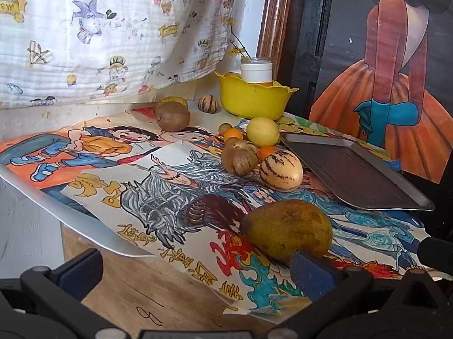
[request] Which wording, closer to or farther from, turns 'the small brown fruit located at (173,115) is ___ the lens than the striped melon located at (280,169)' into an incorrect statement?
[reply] Closer to.
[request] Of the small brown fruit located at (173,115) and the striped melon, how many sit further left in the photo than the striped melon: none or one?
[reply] One.
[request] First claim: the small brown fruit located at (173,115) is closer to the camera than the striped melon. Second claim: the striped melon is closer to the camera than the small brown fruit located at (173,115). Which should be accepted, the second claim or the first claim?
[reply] The second claim.
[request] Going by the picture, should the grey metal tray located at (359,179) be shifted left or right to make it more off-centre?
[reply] Right.
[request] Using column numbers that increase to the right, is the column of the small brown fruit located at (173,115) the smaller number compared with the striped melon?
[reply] Yes.
